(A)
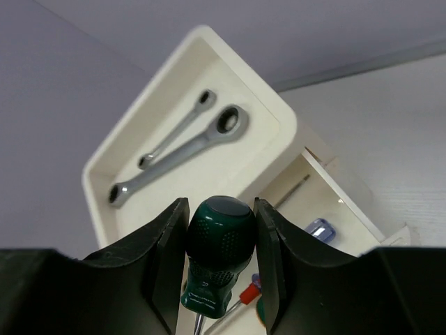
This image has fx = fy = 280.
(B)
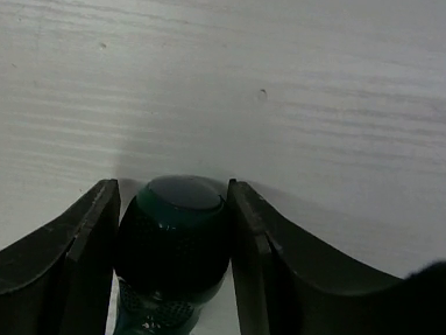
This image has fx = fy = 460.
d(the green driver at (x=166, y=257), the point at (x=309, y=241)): 45 mm
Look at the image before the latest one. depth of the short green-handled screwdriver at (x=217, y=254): 123 mm
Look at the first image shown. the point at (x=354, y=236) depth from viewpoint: 240 mm
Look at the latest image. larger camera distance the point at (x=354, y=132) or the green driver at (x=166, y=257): The point at (x=354, y=132)
